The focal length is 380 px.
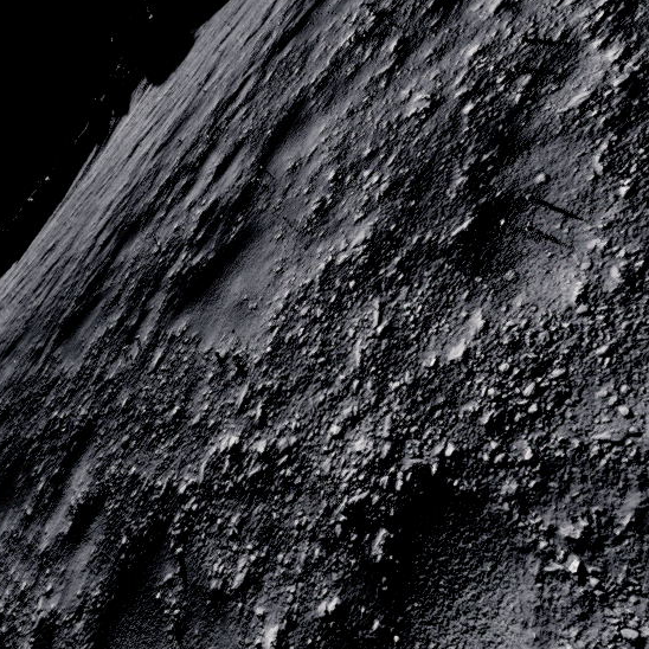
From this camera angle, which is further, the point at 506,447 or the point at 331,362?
the point at 331,362

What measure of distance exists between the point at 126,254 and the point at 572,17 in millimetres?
6392

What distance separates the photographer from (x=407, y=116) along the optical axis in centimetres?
261

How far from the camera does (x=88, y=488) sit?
3.64m

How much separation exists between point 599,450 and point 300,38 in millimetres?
5908

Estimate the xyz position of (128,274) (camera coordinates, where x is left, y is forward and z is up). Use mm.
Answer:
(2889, 5802, 744)

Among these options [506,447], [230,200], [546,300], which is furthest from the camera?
[230,200]

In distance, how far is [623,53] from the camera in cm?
165

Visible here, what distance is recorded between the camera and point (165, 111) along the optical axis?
1087cm

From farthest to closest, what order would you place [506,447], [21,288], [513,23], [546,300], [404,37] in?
[21,288] → [404,37] → [513,23] → [546,300] → [506,447]

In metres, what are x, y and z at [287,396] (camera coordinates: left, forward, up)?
(0.22, 2.26, -0.43)

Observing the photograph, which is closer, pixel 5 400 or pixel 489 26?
pixel 489 26

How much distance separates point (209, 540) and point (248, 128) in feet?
15.3

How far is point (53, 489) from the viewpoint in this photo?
4208 mm

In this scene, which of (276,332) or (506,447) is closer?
(506,447)

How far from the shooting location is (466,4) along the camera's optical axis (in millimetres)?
2712

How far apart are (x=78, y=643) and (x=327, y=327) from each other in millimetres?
2843

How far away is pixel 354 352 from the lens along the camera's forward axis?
203 centimetres

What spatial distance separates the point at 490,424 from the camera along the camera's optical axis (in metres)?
1.40

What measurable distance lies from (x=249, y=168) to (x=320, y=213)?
1.88 meters

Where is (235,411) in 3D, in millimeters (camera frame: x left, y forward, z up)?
(588, 2558, -580)

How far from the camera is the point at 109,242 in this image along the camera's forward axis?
24.8ft

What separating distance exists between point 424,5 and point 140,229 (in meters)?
5.26
